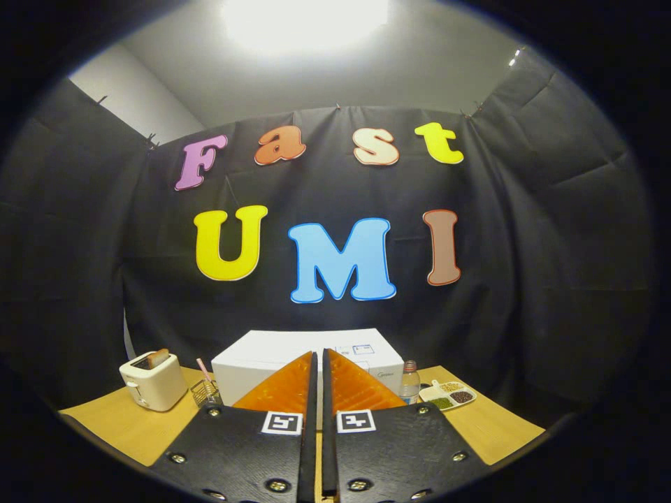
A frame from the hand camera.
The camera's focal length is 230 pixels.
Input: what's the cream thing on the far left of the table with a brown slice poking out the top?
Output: a toaster
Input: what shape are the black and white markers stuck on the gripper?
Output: The markers are square.
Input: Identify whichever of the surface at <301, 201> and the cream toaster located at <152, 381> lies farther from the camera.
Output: surface at <301, 201>
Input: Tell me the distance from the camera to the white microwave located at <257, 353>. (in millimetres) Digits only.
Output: 455
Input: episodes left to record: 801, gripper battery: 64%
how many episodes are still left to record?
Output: There are 801 episodes left to record.
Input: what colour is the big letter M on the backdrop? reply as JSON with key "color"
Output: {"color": "blue"}
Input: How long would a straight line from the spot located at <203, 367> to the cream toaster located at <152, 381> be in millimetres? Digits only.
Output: 177
